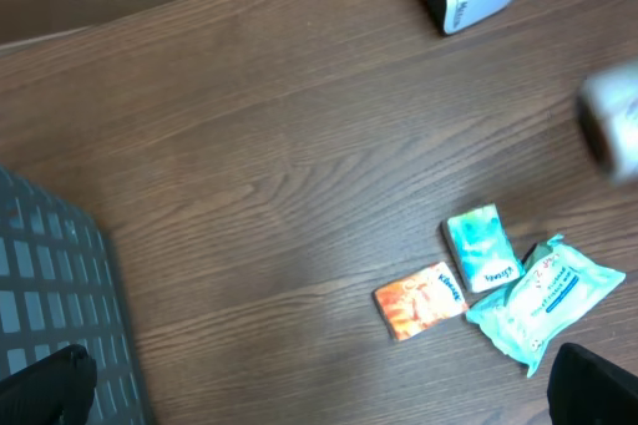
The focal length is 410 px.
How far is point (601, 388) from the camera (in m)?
0.072
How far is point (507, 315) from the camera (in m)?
0.370
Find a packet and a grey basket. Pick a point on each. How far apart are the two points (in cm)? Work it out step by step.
Packet: pixel (536, 305), depth ≈ 36.7 cm
Grey basket: pixel (15, 286), depth ≈ 25.5 cm
Difference in the image plane ≈ 39.6 cm
Depth difference = 36.7 - 25.5 = 11.2 cm
Distance = sqrt(difference in the image plane^2 + depth difference^2) = sqrt(39.6^2 + 11.2^2) = 41.2 cm
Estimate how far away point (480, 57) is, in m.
0.441
